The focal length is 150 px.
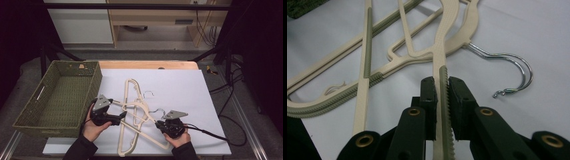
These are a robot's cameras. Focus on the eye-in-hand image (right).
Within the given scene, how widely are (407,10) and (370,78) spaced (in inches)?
5.19

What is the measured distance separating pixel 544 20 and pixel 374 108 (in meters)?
0.239

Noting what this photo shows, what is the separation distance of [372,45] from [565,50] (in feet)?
0.784

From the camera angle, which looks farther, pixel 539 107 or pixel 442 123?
pixel 539 107

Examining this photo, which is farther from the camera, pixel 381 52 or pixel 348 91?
pixel 381 52

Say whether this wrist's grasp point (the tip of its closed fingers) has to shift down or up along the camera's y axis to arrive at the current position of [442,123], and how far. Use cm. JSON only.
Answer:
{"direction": "down", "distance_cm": 1.9}

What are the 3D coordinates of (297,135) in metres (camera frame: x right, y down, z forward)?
(-0.142, 0.060, 0.156)

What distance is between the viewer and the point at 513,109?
5.47 inches

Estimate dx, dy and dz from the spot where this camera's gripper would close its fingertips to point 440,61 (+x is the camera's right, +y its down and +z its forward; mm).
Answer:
(1, -21, 4)

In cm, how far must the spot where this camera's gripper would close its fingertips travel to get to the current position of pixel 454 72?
6.2

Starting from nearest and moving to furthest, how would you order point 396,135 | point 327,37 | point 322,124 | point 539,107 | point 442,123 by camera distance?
point 396,135 → point 442,123 → point 539,107 → point 322,124 → point 327,37

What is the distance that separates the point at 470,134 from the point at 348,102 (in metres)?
0.146

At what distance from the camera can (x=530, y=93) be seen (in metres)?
0.145

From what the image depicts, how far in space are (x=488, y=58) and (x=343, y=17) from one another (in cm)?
24.6

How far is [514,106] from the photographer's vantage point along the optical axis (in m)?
0.140

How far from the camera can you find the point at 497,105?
0.470ft

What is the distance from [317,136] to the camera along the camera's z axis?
0.151 metres

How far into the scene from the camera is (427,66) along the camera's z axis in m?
0.177

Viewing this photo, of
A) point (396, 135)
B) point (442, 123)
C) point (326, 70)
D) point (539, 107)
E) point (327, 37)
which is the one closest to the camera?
point (396, 135)

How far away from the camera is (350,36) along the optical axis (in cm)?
22.3

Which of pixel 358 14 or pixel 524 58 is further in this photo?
pixel 358 14

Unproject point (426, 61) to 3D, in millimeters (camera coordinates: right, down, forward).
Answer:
(-2, -22, 178)

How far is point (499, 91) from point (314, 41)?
0.277 meters

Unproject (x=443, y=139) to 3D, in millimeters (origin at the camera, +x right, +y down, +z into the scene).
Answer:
(8, 33, 80)

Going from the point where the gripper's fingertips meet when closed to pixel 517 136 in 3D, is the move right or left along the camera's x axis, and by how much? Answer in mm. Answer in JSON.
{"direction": "right", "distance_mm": 23}

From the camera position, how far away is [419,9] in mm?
233

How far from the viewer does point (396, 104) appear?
157mm
